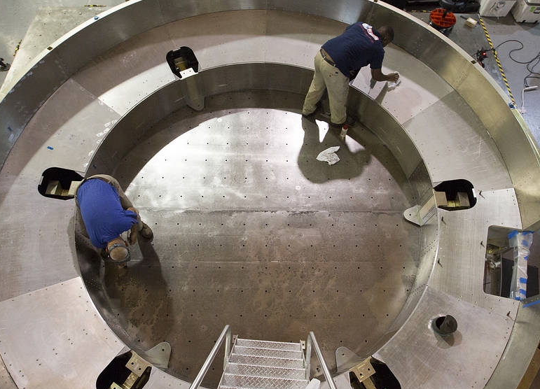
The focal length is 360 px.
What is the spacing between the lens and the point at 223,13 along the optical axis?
5694 millimetres

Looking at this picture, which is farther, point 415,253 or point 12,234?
point 415,253

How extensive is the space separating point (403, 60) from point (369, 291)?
3294mm

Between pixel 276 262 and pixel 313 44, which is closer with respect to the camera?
pixel 276 262

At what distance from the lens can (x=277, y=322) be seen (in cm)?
420

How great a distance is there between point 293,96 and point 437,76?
2.07m

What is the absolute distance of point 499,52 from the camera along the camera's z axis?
21.8 ft

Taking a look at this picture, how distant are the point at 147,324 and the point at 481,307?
3586mm

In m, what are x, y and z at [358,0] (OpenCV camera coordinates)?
(1.25, -2.75, 5.22)

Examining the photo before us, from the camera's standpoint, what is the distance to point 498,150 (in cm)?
452

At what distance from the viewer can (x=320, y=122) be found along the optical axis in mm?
5602

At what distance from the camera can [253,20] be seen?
5654 millimetres

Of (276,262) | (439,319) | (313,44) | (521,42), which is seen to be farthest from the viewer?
(521,42)

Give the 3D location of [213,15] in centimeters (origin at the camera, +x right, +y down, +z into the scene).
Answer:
(-89, -281, 567)

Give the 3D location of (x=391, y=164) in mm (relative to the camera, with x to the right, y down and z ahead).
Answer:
(1744, -424, 5269)

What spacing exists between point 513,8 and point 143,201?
7649mm

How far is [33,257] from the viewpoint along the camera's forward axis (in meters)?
3.67

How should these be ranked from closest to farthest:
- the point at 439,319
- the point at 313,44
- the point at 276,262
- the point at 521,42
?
the point at 439,319 → the point at 276,262 → the point at 313,44 → the point at 521,42

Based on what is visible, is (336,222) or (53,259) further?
(336,222)

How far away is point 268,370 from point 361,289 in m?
1.85

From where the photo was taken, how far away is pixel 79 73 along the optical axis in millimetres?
4918

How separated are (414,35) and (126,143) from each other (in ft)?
14.0

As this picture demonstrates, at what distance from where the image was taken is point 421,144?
4.61m
